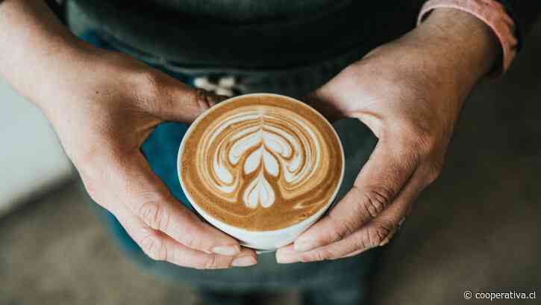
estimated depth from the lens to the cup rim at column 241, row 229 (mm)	391
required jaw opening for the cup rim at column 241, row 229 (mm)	95
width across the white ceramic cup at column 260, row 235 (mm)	89
